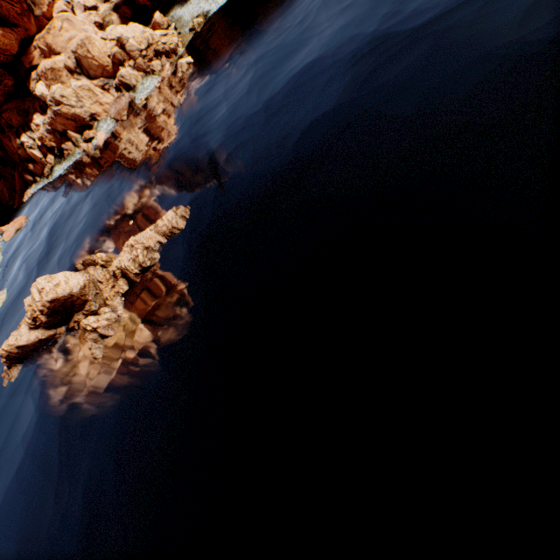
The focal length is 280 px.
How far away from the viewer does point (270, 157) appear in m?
14.8

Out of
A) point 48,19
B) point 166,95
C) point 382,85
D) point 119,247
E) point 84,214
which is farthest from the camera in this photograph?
point 48,19

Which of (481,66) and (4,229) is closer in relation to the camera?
(481,66)

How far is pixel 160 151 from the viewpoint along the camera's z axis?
24266 millimetres

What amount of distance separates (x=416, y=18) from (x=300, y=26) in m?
10.8

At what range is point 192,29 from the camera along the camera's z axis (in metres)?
40.8

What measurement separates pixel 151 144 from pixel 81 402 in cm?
2292

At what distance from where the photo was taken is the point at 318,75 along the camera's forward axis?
1608 cm

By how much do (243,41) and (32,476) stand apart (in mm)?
35163

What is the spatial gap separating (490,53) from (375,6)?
32.6 feet

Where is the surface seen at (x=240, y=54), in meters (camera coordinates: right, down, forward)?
(-3.57, -20.22, 25.12)

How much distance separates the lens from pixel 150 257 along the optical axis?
1595 cm

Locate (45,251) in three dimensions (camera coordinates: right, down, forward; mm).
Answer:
(-24215, -2931, 28859)

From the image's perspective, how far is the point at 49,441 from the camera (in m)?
13.5

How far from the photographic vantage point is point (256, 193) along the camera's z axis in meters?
13.9

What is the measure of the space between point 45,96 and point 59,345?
43.9 m

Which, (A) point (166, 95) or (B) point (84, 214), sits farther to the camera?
(A) point (166, 95)

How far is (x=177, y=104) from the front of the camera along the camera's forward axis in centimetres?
2820

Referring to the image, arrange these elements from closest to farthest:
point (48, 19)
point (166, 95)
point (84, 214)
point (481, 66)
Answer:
point (481, 66)
point (84, 214)
point (166, 95)
point (48, 19)

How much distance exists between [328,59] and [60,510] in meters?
25.4

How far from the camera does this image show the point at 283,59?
19.7m

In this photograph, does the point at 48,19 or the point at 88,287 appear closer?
the point at 88,287

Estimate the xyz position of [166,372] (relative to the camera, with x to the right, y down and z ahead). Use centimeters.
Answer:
(-463, 377, 1145)
